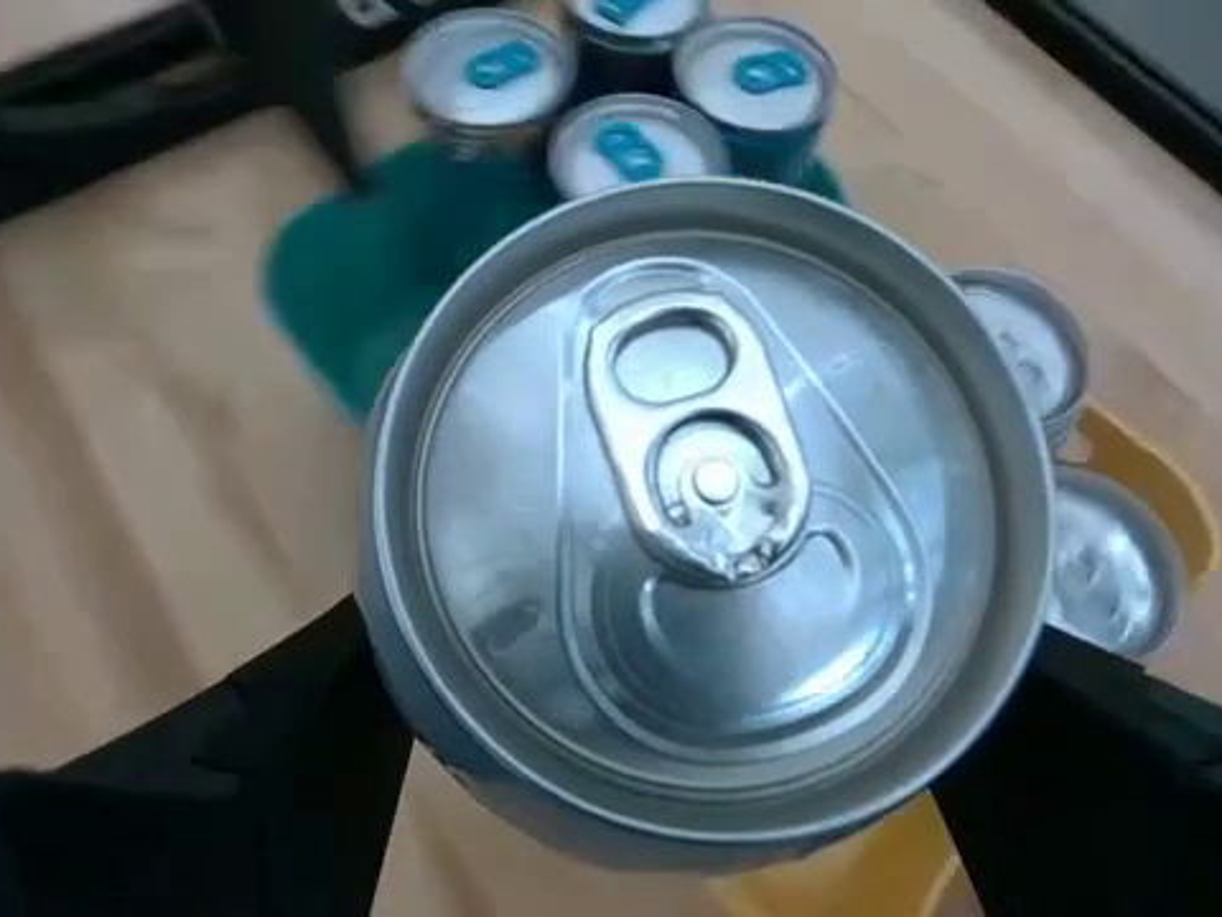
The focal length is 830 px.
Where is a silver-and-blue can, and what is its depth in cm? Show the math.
Position in the image: (757, 75)
Endpoints: (676, 77), (825, 114)
Size in the image = √((825 − 676)² + (114 − 77)²) = 154 px
Physical size ≈ 5.0 cm
Distance from the camera = focal length × physical size / size in the image = 830 × 5.0 / 154 = 26.9 cm
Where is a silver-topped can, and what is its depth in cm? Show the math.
Position in the image: (632, 138)
Endpoints: (549, 153), (715, 127)
Size in the image = √((715 − 549)² + (153 − 127)²) = 168 px
Physical size ≈ 5.4 cm
Distance from the camera = focal length × physical size / size in the image = 830 × 5.4 / 168 = 26.7 cm
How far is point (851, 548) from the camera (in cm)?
7.9
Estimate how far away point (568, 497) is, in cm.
7.8
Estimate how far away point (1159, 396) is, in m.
0.387
